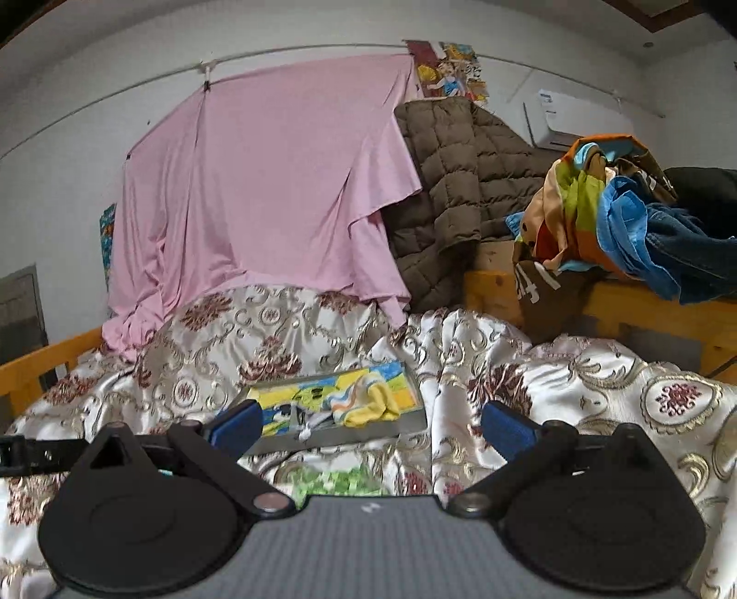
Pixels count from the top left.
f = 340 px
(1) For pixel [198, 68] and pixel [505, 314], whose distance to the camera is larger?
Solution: Pixel [198, 68], it's more distant.
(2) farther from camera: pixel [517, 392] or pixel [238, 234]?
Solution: The farther one is pixel [238, 234].
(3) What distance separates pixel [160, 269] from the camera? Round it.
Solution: Pixel [160, 269] sits about 112 centimeters away.
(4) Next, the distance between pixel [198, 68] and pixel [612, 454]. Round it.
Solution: About 175 centimeters, straight-line.
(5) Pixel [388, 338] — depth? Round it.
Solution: Somewhere near 79 centimeters.
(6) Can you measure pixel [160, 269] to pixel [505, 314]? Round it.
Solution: I get 119 centimeters.
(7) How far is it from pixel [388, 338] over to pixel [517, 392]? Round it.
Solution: The distance is about 41 centimeters.
